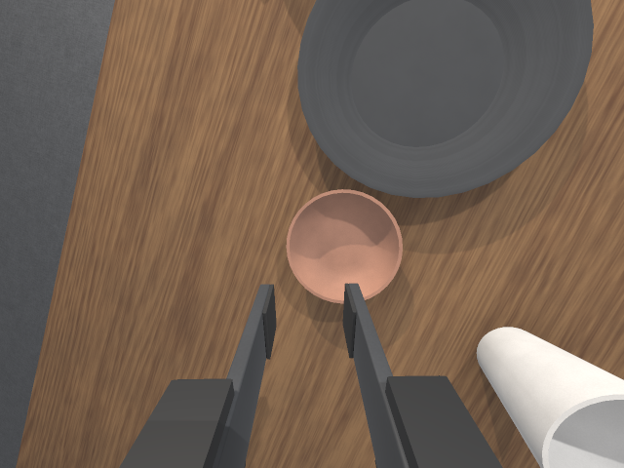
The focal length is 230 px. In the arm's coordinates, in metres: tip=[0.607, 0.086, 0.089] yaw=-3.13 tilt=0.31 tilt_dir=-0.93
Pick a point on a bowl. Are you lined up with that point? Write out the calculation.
Bowl: pixel (344, 245)
Where the gripper would land: (332, 256)
Gap right in the picture ≈ 0.012 m
Gap up in the picture ≈ 0.012 m
Picture right, in the arm's axes = (cos(yaw), sin(yaw)) = (cos(-3.13), sin(-3.13)) = (-1.000, -0.012)
Picture up, in the arm's axes = (-sin(yaw), cos(yaw)) = (0.012, -1.000)
Move = gap right · picture right + gap up · picture up = 0.012 · (-1.000, -0.012) + 0.012 · (0.012, -1.000) = (-0.012, -0.012) m
Target = tip + move = (0.607, 0.086) + (-0.012, -0.012) = (0.595, 0.074) m
Distance to move = √((-0.012)² + (-0.012)²) = 0.017 m
Lined up (within 0.02 m)? 0.017 < 0.02, so yes
